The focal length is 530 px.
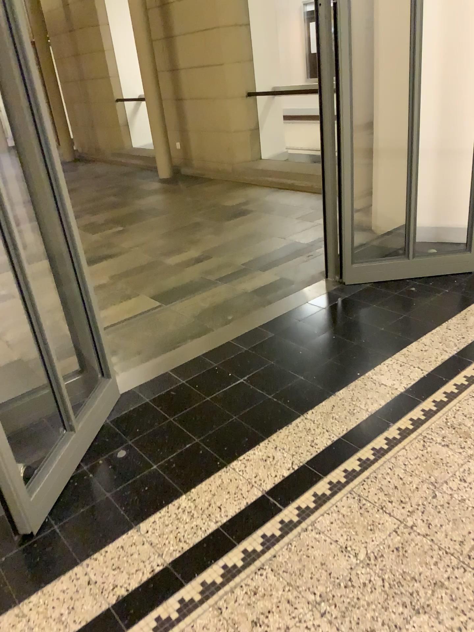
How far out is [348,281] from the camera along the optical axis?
130 inches

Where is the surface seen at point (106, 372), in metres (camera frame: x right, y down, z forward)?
(-0.60, 0.29, 2.44)

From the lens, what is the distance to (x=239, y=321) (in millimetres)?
3047

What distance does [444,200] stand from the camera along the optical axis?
370 cm

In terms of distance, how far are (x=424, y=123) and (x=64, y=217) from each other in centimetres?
255

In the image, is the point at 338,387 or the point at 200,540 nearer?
the point at 200,540

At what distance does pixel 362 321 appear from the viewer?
9.38 ft

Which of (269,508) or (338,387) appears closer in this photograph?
(269,508)

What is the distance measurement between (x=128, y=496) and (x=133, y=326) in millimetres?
1380

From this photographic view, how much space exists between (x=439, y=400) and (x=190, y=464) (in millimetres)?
1054

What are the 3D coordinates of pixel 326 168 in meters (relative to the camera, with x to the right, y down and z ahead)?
(0.53, -0.84, 3.12)

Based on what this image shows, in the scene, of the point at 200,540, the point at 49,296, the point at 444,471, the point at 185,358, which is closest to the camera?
the point at 200,540

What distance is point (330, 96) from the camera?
115 inches

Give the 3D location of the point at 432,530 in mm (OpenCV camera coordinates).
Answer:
(603, 682, 1619)

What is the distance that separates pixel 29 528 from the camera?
178 centimetres

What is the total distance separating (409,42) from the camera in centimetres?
271

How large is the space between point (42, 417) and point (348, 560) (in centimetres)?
127

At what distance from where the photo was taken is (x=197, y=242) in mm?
4496

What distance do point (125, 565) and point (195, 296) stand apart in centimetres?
201

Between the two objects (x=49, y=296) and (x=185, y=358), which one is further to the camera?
(x=185, y=358)

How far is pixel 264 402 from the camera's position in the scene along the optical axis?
2332 millimetres

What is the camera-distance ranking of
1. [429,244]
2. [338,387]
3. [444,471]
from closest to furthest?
1. [444,471]
2. [338,387]
3. [429,244]

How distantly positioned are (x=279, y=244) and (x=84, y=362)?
2.29 metres
